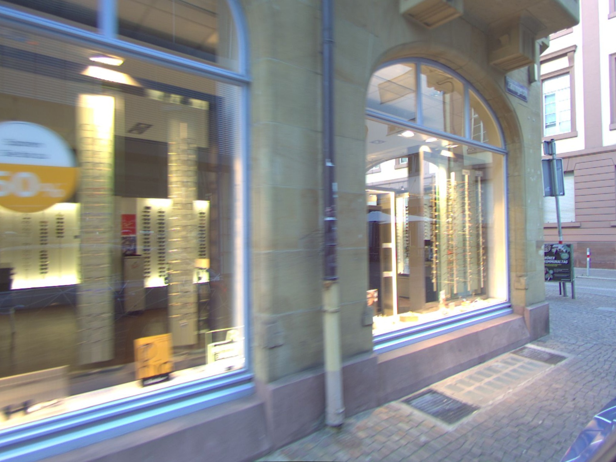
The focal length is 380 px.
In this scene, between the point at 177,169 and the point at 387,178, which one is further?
the point at 387,178

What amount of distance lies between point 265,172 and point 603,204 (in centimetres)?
1814

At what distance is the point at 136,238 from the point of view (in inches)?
300

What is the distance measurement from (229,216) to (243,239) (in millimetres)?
225

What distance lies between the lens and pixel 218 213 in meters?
2.92

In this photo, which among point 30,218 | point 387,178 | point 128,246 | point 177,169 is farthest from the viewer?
point 387,178

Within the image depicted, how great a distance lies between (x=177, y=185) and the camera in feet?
9.05

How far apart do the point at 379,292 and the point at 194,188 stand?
7.48 meters

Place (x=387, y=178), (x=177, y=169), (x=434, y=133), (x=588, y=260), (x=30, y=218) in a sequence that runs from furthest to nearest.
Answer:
(x=387, y=178)
(x=588, y=260)
(x=30, y=218)
(x=434, y=133)
(x=177, y=169)

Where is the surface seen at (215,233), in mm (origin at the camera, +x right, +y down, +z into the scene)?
(-731, 20, 2978)

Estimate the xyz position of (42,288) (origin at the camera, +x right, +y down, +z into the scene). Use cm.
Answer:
(-572, 118, 811)

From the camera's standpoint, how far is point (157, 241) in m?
7.99

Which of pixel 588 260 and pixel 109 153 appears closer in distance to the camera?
pixel 109 153

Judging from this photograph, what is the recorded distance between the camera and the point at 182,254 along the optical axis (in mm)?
2821

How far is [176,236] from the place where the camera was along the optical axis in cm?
277

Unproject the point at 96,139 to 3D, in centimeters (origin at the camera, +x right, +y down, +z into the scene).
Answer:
(-135, -56, 239)

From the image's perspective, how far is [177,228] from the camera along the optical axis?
280 cm

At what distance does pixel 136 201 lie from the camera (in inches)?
304

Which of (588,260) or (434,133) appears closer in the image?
(434,133)

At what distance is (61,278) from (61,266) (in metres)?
0.25

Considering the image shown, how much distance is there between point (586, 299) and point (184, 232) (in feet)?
30.7

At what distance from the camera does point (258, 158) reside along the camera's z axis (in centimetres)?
275

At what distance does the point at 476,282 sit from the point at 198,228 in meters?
4.33
